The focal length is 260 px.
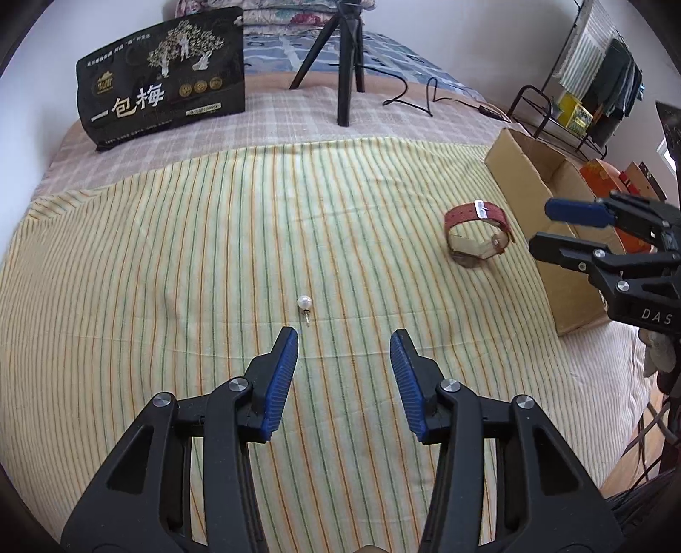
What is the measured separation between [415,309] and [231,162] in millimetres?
208

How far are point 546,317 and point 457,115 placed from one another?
0.385 m

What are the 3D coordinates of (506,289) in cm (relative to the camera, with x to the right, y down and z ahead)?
(14.5, 1.8, 19.7)

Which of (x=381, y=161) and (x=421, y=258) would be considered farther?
(x=381, y=161)

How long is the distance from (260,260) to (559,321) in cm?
27.2

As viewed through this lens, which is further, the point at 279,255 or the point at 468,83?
the point at 468,83

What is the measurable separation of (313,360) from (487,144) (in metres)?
0.414

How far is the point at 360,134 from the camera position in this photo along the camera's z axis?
0.922 feet

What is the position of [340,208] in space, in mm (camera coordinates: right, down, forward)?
(-1, -49, 211)

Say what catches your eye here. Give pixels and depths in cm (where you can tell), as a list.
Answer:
- ring light tripod [344, 64]
- clothes rack [596, 84]
- striped cloth [170, 238]: 17.0 cm
- small pearl earring [304, 302]: 16.1 cm
- black snack bag [166, 81]: 20.1 cm

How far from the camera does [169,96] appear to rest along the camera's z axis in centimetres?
21.6

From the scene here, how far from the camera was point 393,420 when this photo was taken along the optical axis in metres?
0.136

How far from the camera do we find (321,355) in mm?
150

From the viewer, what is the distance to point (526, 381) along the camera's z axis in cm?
15.8

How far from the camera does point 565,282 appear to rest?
0.179 metres

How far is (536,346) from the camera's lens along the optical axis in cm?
17.5

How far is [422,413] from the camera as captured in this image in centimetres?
6.6

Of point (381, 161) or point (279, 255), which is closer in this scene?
point (279, 255)
